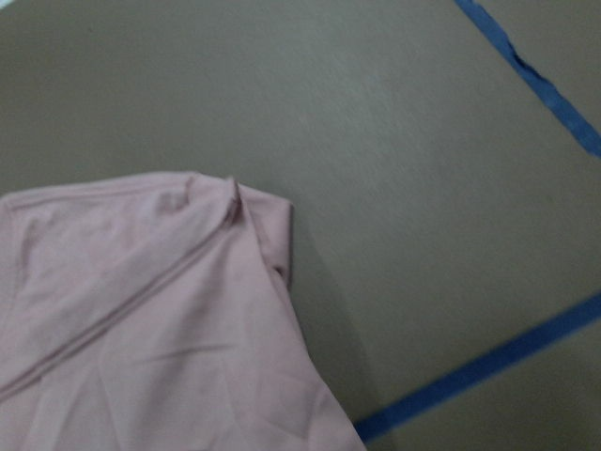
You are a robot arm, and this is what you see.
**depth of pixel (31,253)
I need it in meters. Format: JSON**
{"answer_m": 0.272}

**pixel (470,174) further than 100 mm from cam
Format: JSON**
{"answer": true}

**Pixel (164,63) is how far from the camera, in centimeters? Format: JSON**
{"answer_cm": 29.2}

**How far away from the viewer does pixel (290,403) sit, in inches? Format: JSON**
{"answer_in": 8.3}

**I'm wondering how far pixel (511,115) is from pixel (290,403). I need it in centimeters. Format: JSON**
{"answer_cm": 18.5}

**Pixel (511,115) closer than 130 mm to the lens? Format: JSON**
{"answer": false}

